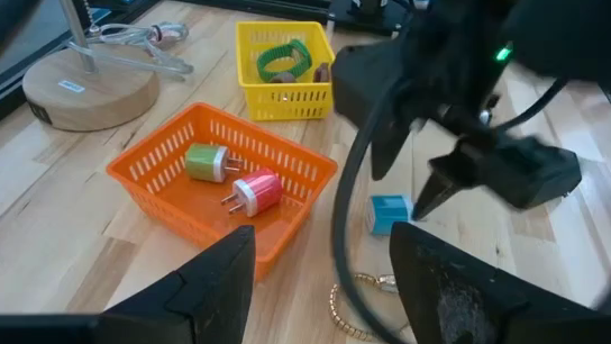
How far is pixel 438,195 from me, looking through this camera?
Looking through the camera, pixel 438,195 is about 10.2 in away.
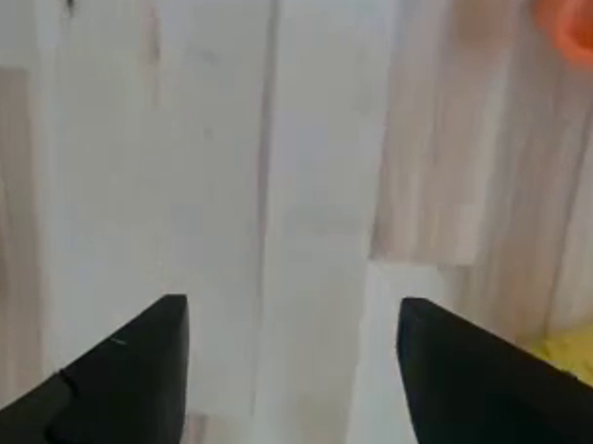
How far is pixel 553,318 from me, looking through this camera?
Looking through the camera, pixel 553,318 is about 11.0 in away.
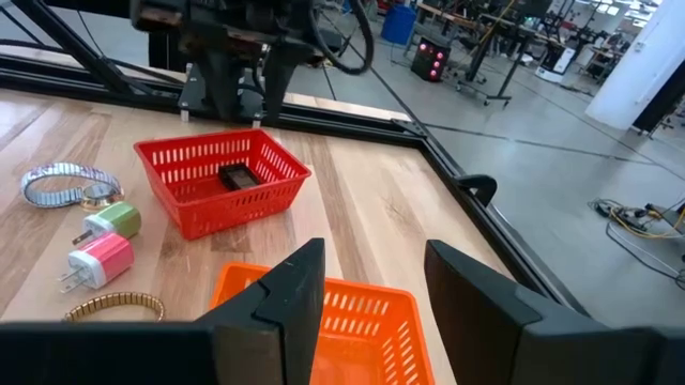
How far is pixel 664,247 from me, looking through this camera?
Looking through the camera, pixel 664,247 is about 106.1 in away.
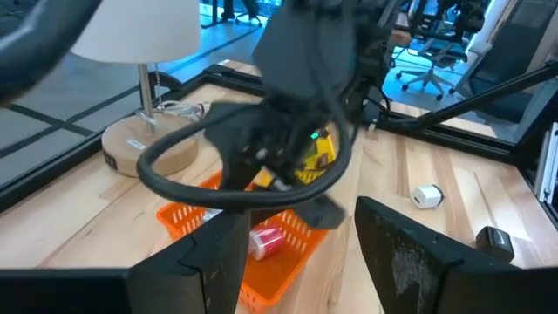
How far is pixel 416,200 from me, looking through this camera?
Looking through the camera, pixel 416,200 is about 17.5 in away.
